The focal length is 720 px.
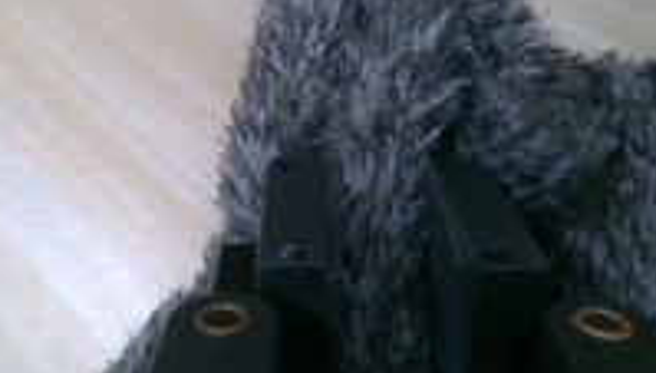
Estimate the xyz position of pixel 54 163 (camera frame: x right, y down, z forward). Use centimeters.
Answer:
(-5.4, -0.5, 13.8)

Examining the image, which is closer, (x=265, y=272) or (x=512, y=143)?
(x=265, y=272)

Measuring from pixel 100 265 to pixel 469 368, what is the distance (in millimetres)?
79

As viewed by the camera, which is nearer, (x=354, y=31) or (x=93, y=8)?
(x=354, y=31)

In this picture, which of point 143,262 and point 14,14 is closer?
point 143,262

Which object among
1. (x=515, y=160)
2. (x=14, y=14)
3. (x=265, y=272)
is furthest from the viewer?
(x=14, y=14)

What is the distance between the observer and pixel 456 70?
9.4cm

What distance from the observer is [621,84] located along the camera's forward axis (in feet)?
0.315

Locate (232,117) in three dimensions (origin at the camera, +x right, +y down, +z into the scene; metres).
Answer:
(-0.016, -0.012, 0.121)

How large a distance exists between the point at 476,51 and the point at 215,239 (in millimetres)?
53

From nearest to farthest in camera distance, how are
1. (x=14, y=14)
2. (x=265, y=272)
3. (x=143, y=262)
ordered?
1. (x=265, y=272)
2. (x=143, y=262)
3. (x=14, y=14)

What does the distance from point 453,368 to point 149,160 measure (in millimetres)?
78

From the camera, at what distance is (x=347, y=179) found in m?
0.093

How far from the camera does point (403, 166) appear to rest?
0.301ft

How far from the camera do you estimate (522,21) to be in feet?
0.319

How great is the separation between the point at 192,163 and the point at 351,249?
0.054 meters

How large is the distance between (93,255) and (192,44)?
0.148 feet

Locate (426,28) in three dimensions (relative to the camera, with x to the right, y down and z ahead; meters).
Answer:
(0.013, -0.021, 0.096)

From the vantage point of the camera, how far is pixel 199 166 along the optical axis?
132 mm

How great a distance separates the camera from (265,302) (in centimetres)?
6.9

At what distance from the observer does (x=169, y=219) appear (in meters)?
0.130

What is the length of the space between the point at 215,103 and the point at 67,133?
3.1 cm

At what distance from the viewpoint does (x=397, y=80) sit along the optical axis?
0.311 feet
